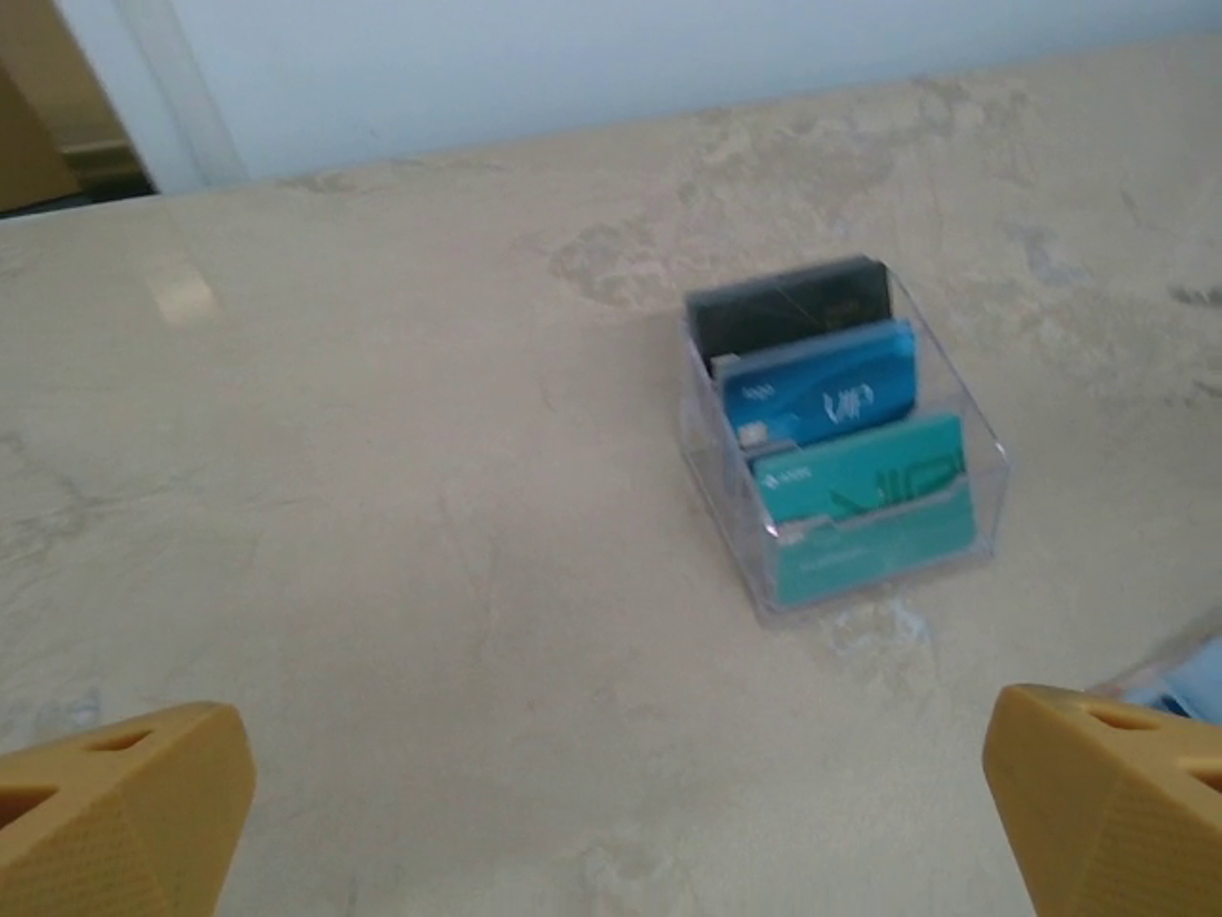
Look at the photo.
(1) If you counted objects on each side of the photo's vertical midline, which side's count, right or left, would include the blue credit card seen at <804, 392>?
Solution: right
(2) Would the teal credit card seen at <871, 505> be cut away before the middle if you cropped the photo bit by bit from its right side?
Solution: yes
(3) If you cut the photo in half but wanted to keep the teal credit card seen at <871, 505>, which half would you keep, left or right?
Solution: right
